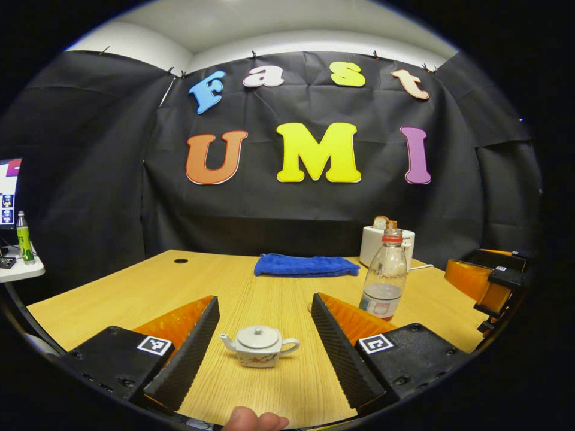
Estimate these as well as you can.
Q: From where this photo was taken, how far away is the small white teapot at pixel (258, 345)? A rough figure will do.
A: Roughly 6 in.
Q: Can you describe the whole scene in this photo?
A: A gripper with black and orange jaws reaches over a light wooden table holding a small white teapot, a clear bottle with a red cap, a blue cloth and a white toaster. Behind the table hangs a black curtain with big colourful letters spelling "Fast UMI". Part of a screen and a green bottle can be seen at the left edge.
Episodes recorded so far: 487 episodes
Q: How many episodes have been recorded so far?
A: So far, 487 episodes have been recorded.
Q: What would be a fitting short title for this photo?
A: Gripper at the Fast UMI table
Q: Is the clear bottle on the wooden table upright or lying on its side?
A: Upright
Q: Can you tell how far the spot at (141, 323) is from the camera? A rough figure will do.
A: Roughly 8 in.
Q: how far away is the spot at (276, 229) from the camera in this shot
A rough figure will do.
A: Roughly 29 in.
